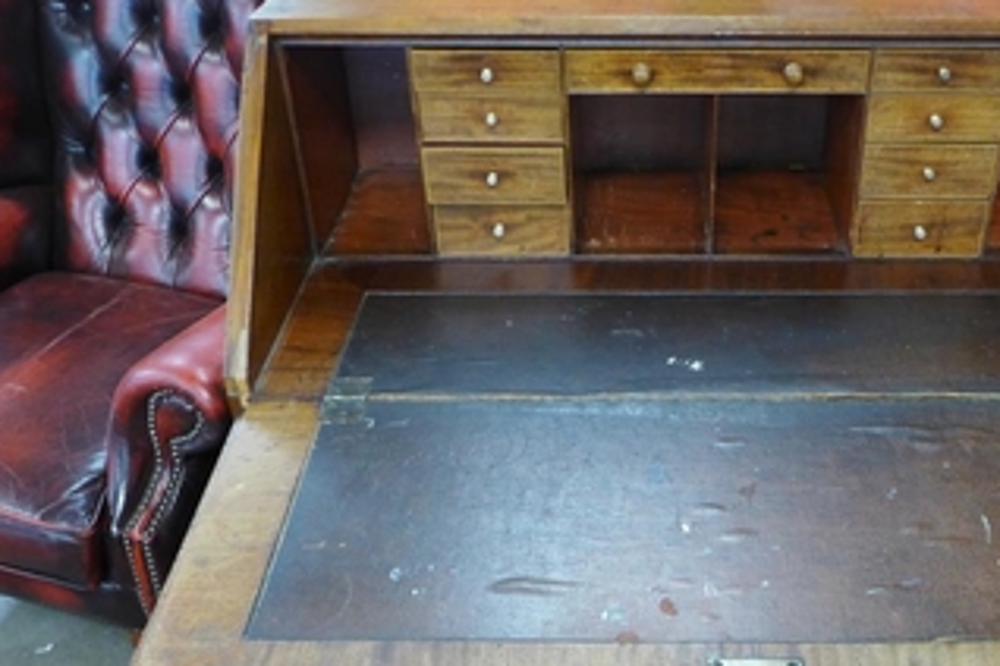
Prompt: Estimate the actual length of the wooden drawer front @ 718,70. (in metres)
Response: Roughly 0.30 metres at its longest.

